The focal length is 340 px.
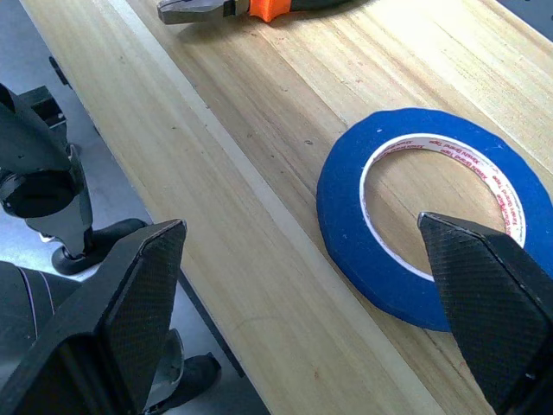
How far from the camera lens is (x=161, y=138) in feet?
0.573

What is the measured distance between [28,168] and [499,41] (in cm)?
49.2

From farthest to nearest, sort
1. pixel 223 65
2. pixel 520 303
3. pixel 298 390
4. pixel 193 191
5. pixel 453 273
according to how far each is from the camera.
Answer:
pixel 223 65 > pixel 193 191 > pixel 298 390 > pixel 453 273 > pixel 520 303

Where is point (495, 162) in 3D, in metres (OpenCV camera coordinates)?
(0.122, -0.023, 0.186)

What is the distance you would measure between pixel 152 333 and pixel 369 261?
0.107 m

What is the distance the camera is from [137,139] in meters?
0.173

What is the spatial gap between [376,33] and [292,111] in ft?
0.310

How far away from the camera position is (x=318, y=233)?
0.163 metres

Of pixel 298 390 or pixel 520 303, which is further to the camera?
pixel 298 390

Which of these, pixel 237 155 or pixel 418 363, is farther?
pixel 237 155

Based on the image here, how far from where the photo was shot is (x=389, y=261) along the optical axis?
155 millimetres

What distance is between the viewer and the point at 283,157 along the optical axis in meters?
0.177

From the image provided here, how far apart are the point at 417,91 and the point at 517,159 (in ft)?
0.223

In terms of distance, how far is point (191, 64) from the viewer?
198 millimetres

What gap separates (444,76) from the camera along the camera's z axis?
8.52 inches

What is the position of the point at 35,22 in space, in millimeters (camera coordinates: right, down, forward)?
(-141, -109, 200)

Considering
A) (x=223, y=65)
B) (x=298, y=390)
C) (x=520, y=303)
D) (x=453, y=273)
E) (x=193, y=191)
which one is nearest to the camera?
(x=520, y=303)

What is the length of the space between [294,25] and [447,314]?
20.1 cm

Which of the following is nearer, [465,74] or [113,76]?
[113,76]

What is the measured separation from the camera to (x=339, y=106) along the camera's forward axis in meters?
0.196

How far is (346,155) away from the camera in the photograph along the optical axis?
0.586 feet

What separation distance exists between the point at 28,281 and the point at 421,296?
0.266 meters

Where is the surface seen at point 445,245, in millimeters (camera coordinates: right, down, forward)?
(46, 11, 90)
